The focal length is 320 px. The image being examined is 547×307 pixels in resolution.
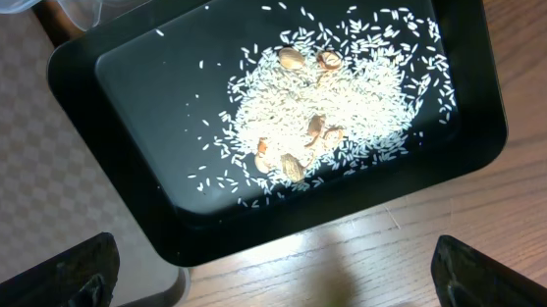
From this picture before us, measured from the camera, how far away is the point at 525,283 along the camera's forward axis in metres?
0.067

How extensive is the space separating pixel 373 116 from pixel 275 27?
10.0 cm

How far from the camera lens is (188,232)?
288 millimetres

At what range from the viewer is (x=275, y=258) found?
1.007 ft

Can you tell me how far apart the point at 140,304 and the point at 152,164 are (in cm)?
16.0

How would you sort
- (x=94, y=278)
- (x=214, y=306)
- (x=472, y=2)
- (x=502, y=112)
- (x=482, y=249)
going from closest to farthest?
1. (x=94, y=278)
2. (x=472, y=2)
3. (x=502, y=112)
4. (x=482, y=249)
5. (x=214, y=306)

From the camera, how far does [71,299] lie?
7.7 cm

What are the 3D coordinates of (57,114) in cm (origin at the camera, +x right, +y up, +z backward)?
(-17.5, 3.2, -25.4)

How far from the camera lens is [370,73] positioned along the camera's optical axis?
23.6 centimetres

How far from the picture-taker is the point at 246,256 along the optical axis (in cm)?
30.7

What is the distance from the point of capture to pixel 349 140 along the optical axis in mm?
255

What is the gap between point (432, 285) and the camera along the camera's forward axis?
0.314 meters

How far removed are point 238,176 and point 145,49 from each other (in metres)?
0.122

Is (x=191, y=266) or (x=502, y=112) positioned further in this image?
(x=191, y=266)

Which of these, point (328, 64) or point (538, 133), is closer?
point (328, 64)

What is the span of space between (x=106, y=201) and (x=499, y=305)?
291 millimetres

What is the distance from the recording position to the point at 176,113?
251 mm

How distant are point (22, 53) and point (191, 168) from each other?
15.4 cm

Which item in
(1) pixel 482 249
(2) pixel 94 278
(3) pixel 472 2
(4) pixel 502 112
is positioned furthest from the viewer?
(1) pixel 482 249

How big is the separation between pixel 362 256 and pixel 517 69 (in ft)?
0.654

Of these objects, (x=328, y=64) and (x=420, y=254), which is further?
(x=420, y=254)

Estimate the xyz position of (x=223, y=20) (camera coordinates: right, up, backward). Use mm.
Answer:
(-36, 96, -225)

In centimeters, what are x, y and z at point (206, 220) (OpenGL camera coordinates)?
(-6.0, -6.0, -28.9)
